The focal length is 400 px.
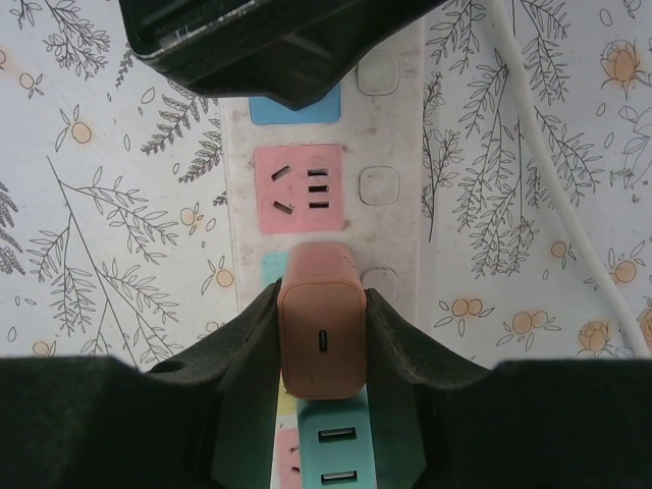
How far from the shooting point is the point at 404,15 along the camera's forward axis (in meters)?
0.09

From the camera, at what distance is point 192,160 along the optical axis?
179 millimetres

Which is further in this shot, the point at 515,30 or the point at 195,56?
the point at 515,30

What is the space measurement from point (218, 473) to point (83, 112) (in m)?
0.17

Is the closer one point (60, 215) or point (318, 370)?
point (318, 370)

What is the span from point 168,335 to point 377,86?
0.497 ft

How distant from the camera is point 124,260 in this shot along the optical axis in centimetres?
18.7

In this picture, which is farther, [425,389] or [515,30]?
[515,30]

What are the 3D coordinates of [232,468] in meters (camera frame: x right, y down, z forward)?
(-0.017, 0.041, 0.073)

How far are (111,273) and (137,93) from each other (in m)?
0.08

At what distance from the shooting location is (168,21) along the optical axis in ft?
0.22

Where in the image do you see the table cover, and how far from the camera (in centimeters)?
(103, 204), 18.0 centimeters

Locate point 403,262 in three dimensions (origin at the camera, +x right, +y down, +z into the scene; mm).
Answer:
(32, 8, 167)

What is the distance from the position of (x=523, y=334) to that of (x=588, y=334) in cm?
3.8

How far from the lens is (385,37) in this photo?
0.10 meters

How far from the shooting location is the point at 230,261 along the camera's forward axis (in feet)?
0.63

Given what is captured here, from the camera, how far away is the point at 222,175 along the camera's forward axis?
182 mm

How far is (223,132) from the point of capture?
14.9 centimetres

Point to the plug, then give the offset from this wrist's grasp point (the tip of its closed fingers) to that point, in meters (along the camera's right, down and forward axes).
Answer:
(321, 337), offset (0.000, 0.010, -0.026)
